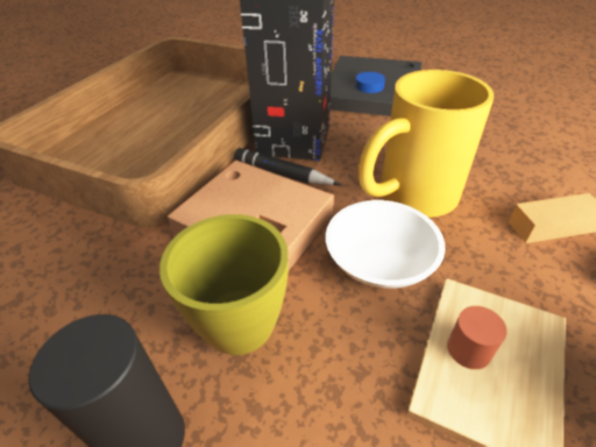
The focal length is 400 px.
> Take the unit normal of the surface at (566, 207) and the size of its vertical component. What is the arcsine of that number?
90°
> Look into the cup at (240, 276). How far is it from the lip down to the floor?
6 centimeters
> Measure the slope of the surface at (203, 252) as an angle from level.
82°
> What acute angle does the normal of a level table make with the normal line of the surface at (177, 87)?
0°
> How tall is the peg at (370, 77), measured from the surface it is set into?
1 centimeter
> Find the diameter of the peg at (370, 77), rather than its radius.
3 centimeters
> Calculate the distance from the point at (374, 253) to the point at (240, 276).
10 centimeters
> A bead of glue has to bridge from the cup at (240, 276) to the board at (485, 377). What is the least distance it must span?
8 centimeters
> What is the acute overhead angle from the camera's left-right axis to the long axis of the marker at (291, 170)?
28°
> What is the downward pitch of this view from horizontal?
44°
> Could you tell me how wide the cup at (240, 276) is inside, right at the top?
6 centimeters
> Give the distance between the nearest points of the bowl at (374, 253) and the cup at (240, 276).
4 centimeters
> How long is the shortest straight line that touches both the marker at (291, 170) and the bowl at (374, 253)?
5 centimeters
